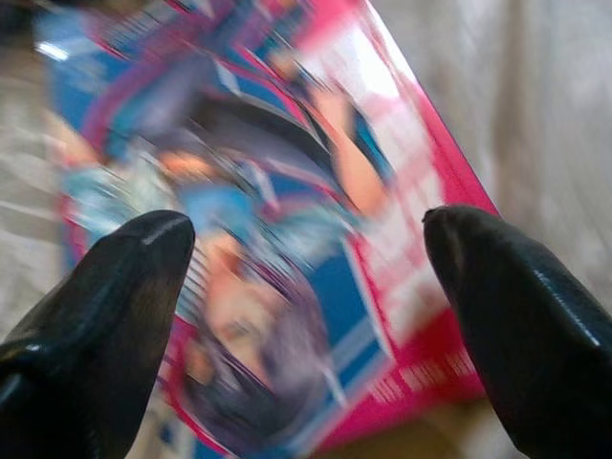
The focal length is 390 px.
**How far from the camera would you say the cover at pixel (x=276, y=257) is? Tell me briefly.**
Depth: 13.1 cm.

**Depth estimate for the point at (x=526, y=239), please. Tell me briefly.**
About 7.1 cm.

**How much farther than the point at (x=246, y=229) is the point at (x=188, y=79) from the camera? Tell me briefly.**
The gap is 3.6 cm.

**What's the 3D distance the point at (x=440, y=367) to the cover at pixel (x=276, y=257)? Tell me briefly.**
approx 6.1 cm

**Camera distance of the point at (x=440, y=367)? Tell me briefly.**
That's 10.7 cm.

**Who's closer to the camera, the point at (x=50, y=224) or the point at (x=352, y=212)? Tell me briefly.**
The point at (x=352, y=212) is the nearer one.

